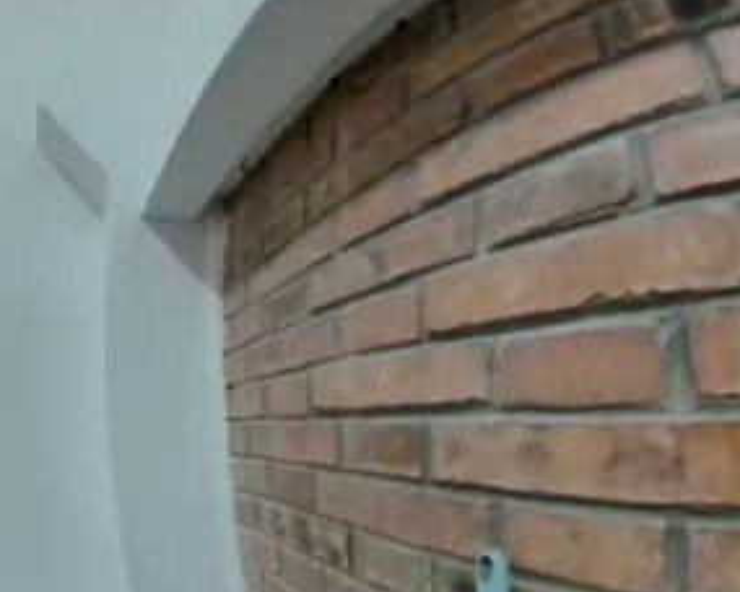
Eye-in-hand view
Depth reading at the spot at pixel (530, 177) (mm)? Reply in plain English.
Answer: The distance between the camera and the spot at pixel (530, 177) comes out to 270 mm.
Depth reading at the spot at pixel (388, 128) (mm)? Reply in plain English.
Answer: The distance between the camera and the spot at pixel (388, 128) comes out to 407 mm.
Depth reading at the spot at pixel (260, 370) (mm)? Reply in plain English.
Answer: The distance between the camera and the spot at pixel (260, 370) comes out to 549 mm.
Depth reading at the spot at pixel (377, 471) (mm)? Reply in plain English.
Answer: The distance between the camera and the spot at pixel (377, 471) comes out to 332 mm.
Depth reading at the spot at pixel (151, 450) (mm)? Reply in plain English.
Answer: The distance between the camera and the spot at pixel (151, 450) comes out to 567 mm.
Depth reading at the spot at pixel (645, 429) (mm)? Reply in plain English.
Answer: The distance between the camera and the spot at pixel (645, 429) comes out to 176 mm.
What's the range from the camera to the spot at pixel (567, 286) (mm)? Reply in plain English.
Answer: From the viewpoint of this photo, the spot at pixel (567, 286) is 233 mm away.
